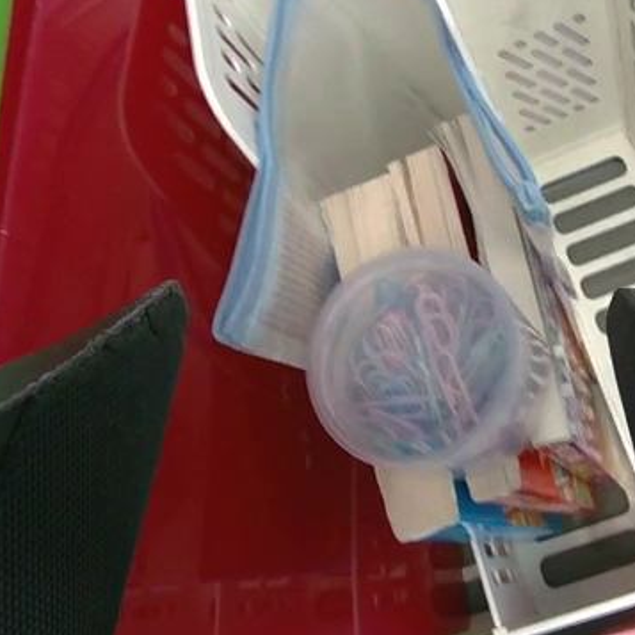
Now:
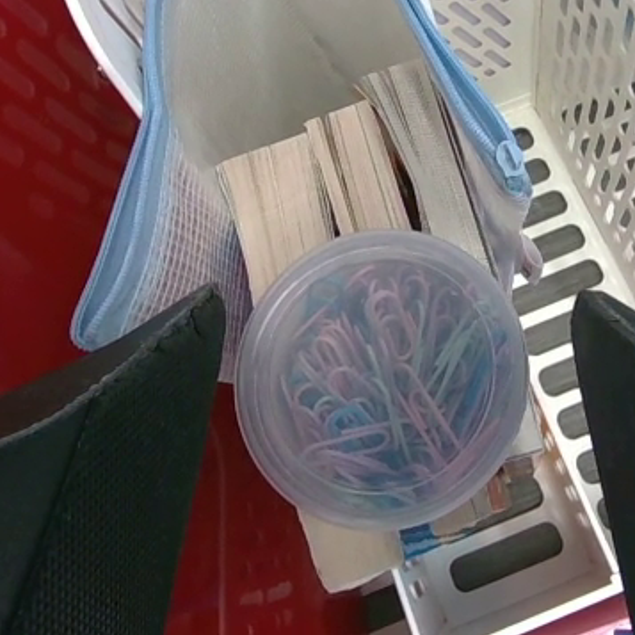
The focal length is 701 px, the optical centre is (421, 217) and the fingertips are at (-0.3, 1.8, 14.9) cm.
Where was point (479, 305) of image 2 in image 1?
[504, 312]
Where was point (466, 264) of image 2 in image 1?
[491, 282]
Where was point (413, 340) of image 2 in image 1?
[452, 335]
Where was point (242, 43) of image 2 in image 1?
[345, 97]
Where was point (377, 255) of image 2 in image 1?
[428, 266]
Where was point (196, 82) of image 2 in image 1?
[303, 135]
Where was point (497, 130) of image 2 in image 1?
[521, 171]
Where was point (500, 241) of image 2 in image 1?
[541, 262]
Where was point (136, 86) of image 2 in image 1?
[253, 144]
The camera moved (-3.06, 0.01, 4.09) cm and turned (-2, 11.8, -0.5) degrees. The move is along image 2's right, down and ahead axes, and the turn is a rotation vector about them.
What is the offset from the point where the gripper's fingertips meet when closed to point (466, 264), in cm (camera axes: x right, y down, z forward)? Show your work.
Match in image 1: (491, 282)
Lens distortion: small
Without the rotation = (491, 282) rotated by (2, -11.8, 0.5) degrees = (346, 257)
Shift in x = 346 - 466 = -120 px
Pixels from centre = 346 - 421 = -75 px
Depth = (focal length * move right - pixels from centre * move ahead) / shift = (701 * (-3.06) - (-75) * 4.09) / (-120) = (-2145.06 - (-306.75)) / (-120) = -1838.31 / (-120) = 15.3 cm
Right of the camera = (x - centre x) * depth / focal length = (466 - 421) * 15.3 / 701 = 1.0 cm
Down from the camera = (y - centre y) * depth / focal length = (264 - 217) * 15.3 / 701 = 1.0 cm
From the fingertips = (right, down, depth) - fingertips = (1.0, 1.0, 15.3) - (-0.3, 1.8, 14.9) = (1.3, -0.8, 0.4) cm
Is that point where the fingertips would close? maybe
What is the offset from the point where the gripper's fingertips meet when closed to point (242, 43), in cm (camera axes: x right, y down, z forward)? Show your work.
Match in image 1: (345, 97)
Lens distortion: small
Without the rotation = (345, 97) rotated by (2, -11.8, 0.5) degrees = (194, 64)
Shift in x = 194 - 242 = -48 px
Pixels from centre = 194 - 421 = -227 px
Depth = (focal length * move right - pixels from centre * move ahead) / shift = (701 * (-3.06) - (-227) * 4.09) / (-48) = (-2145.06 - (-928.43)) / (-48) = -1216.63 / (-48) = 25.3 cm
Right of the camera = (x - centre x) * depth / focal length = (242 - 421) * 25.3 / 701 = -6.5 cm
Down from the camera = (y - centre y) * depth / focal length = (43 - 217) * 25.3 / 701 = -6.3 cm
From the fingertips = (right, down, depth) - fingertips = (-6.5, -6.3, 25.3) - (-0.3, 1.8, 14.9) = (-6.2, -8.1, 10.4) cm
Is that point where the fingertips would close? no
